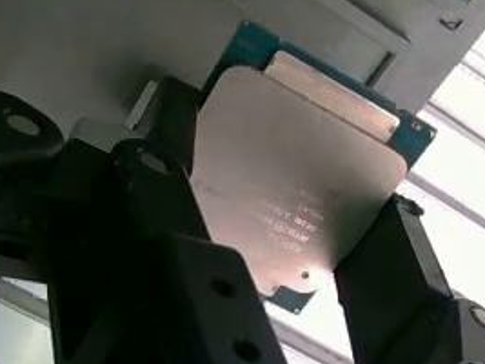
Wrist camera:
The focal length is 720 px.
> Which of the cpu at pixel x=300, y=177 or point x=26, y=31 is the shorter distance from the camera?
the cpu at pixel x=300, y=177
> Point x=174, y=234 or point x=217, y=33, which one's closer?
point x=174, y=234
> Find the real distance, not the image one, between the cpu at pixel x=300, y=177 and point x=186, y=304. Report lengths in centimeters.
approx. 6.6 cm
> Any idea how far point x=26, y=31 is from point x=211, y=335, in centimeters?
approx. 15.8 cm
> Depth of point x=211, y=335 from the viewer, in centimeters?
approx. 7.6 cm
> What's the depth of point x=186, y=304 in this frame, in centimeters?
approx. 7.9 cm
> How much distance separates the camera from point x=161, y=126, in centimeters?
approx. 12.8 cm
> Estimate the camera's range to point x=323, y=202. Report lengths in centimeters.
approx. 14.3 cm
